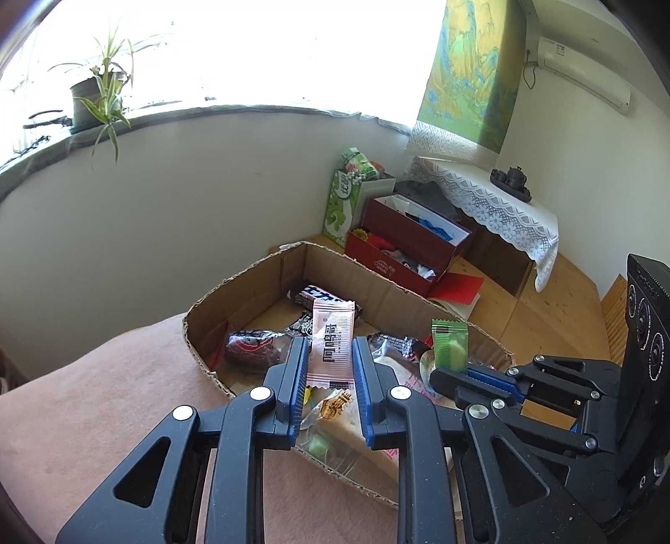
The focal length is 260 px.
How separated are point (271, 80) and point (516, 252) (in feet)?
5.256

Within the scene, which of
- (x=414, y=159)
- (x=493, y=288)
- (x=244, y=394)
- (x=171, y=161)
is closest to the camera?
(x=244, y=394)

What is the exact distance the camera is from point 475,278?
30.12 inches

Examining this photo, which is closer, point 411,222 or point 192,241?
point 192,241

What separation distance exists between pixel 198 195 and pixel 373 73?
3.076ft

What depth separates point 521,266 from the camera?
1.118 meters

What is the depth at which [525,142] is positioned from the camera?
1.406 m

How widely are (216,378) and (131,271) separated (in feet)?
1.805

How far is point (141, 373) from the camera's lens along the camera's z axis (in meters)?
0.183

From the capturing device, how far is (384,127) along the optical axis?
78.6 cm

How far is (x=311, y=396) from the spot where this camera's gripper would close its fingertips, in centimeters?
9.7

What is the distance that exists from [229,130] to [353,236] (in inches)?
18.79

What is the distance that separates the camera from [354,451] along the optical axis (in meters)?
0.167

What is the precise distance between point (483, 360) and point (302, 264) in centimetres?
22.3

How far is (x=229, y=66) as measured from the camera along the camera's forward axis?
0.872 metres

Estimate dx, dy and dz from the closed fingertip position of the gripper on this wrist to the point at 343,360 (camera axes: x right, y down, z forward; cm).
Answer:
(0.6, 0.4, -1.4)

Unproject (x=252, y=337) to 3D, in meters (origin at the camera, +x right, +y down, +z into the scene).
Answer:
(-0.063, 0.048, 0.196)

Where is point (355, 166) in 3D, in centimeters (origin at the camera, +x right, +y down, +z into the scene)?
(7.5, -33.5, 72.7)

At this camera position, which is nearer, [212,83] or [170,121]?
[170,121]

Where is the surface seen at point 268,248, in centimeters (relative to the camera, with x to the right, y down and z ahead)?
(-19.5, -9.0, 79.5)

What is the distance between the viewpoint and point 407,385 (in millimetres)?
178

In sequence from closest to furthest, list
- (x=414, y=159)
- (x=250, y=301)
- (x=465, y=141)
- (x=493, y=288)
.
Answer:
(x=250, y=301) → (x=493, y=288) → (x=414, y=159) → (x=465, y=141)

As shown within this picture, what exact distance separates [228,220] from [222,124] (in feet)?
0.846

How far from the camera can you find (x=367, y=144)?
2.602 ft

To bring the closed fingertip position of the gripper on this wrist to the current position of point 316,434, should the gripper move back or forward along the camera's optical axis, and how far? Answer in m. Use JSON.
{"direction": "forward", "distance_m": 0.036}

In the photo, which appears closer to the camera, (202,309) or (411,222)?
(202,309)

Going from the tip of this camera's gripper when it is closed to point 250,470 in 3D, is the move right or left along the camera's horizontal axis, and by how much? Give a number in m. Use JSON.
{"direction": "left", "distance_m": 0.019}
